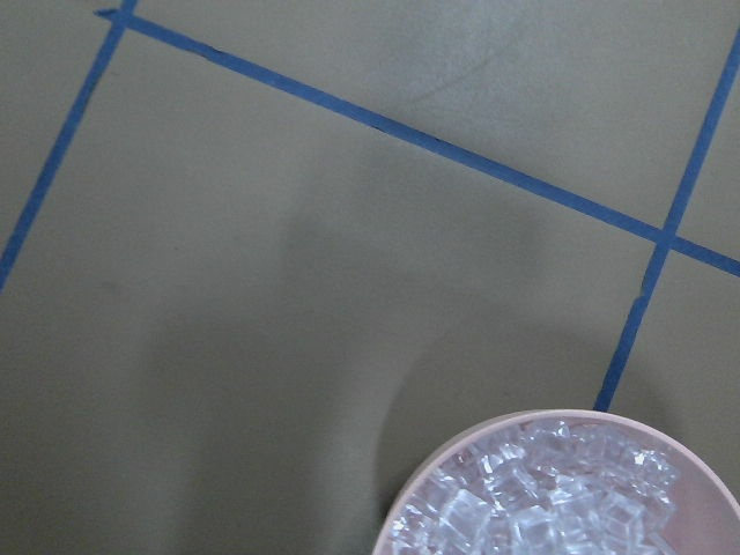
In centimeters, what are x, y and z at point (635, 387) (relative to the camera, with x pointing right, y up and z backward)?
(17.9, -7.6, -36.3)

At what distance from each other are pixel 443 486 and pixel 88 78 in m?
0.35

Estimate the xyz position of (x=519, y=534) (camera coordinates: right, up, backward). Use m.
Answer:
(0.083, -0.144, -0.298)

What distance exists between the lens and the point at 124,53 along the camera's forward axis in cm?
36.5

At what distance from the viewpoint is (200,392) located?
35.5 cm

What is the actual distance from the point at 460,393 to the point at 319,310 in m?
0.11

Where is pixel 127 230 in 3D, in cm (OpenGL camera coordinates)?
(-16.4, 3.0, -35.9)

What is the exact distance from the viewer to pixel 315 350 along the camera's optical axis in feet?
1.18

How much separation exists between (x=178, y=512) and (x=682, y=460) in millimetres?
303

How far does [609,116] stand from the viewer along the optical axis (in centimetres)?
37.1

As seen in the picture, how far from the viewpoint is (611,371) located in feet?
1.19

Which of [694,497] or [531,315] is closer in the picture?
[694,497]

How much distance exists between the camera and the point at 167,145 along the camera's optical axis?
0.36 meters

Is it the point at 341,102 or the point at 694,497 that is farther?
the point at 341,102

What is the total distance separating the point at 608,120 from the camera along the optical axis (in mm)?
371

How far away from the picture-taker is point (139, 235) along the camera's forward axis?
0.36 metres

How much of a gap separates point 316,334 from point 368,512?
12.3 cm

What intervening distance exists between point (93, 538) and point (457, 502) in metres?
0.24

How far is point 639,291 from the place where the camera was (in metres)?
0.37

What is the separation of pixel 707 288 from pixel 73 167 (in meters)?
0.44
